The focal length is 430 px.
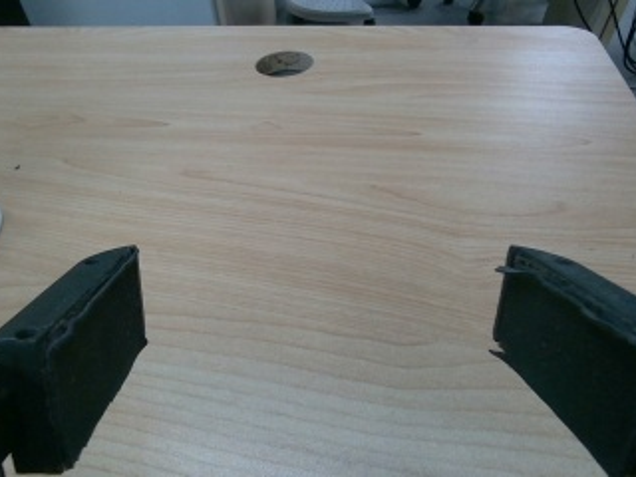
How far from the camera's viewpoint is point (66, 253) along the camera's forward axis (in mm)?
218

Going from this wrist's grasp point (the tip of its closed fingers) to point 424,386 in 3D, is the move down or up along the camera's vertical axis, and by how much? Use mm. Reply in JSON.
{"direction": "down", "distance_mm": 49}

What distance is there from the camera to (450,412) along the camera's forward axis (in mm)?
160

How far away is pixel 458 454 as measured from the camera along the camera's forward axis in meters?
0.150

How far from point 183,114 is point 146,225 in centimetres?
11.7

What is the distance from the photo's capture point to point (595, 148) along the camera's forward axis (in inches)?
10.46

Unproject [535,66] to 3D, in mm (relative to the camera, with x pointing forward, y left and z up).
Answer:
(339, -163, 130)

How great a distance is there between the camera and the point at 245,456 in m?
0.150

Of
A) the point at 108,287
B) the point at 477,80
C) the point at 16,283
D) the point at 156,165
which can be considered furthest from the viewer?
the point at 477,80

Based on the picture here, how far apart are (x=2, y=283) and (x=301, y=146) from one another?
18.4 cm

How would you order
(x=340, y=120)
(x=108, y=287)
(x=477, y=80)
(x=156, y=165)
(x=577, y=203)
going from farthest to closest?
(x=477, y=80)
(x=340, y=120)
(x=156, y=165)
(x=577, y=203)
(x=108, y=287)

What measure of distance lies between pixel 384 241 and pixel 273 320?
2.73 inches

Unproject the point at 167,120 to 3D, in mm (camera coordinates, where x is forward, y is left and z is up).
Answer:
(309, 110, 87)

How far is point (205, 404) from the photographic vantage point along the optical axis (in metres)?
0.162

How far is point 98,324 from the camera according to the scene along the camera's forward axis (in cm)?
7.0

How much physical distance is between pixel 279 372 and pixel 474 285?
0.310ft

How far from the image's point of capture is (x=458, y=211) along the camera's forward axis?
0.231m

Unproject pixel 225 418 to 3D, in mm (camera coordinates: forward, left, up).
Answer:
(159, 35, -67)

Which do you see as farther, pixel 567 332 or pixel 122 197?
pixel 122 197

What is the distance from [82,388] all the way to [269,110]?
0.893 feet

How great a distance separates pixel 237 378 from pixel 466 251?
0.121 m

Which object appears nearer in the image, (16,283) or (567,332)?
(567,332)

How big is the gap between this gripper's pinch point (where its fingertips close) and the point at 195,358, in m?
0.092

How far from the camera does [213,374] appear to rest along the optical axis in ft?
0.560

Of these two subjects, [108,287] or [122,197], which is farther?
[122,197]

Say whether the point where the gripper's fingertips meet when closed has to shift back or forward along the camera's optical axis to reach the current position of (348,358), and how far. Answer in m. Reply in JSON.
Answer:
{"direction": "forward", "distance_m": 0.062}

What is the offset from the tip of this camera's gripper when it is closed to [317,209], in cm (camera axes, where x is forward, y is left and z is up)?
(12.3, 0.0, 2.2)
